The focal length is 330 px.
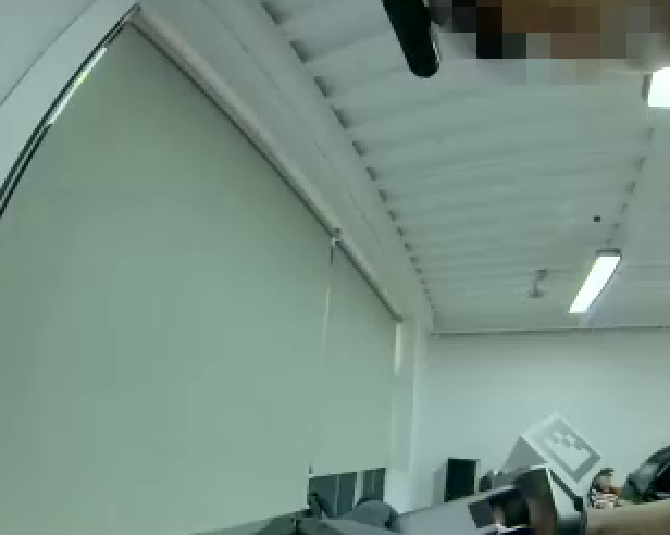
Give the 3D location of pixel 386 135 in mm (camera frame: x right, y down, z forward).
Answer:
(319, -817, 2086)

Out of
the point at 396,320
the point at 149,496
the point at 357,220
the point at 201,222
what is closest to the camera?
the point at 149,496

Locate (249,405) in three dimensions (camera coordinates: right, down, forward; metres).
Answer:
(-0.369, 0.588, 1.291)

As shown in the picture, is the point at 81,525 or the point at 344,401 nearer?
the point at 81,525

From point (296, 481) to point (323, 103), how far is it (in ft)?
6.870

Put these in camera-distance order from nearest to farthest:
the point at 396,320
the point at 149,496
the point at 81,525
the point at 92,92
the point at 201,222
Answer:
the point at 81,525 < the point at 149,496 < the point at 92,92 < the point at 201,222 < the point at 396,320

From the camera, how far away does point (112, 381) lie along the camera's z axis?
2.590 feet

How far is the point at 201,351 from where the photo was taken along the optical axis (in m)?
1.132

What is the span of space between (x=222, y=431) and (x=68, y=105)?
1286 mm

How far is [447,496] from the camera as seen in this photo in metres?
2.955

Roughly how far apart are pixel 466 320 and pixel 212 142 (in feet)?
12.019

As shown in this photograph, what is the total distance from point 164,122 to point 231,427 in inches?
49.51

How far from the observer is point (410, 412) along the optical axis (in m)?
3.098

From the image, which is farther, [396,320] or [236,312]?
[396,320]

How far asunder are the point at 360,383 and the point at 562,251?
2.075 meters

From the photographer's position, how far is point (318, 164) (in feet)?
6.509

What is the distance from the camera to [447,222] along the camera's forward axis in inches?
105.98

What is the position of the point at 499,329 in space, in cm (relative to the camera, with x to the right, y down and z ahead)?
(208.5, 69.4, 396.8)

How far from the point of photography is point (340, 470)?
6.292ft

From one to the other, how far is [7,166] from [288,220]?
1364 mm

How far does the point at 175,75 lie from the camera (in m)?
1.299

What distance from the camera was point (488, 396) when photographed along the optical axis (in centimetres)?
359.6

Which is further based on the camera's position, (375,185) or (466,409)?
(466,409)
